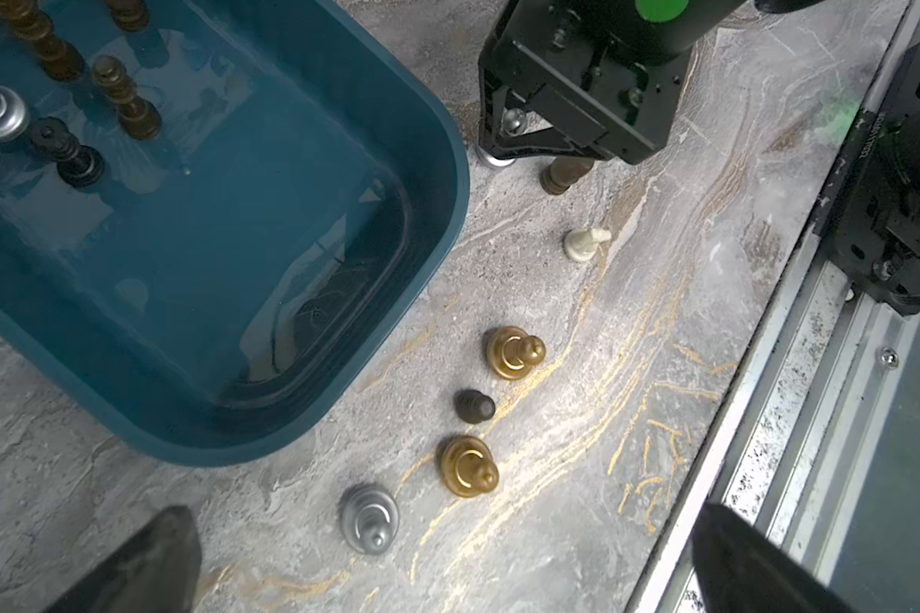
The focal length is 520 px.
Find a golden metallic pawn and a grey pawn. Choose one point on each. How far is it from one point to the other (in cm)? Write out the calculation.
Golden metallic pawn: pixel (516, 351), depth ~ 23.6 cm
Grey pawn: pixel (366, 511), depth ~ 22.3 cm
Offset in the image plane ~ 9.1 cm
Depth offset = 23.6 - 22.3 = 1.3 cm
Straight-line distance = sqrt(offset in the image plane**2 + depth offset**2) = sqrt(9.1**2 + 1.3**2) = 9.2 cm
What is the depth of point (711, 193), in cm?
31.7
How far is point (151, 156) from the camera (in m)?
0.247
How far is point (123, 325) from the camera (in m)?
0.226
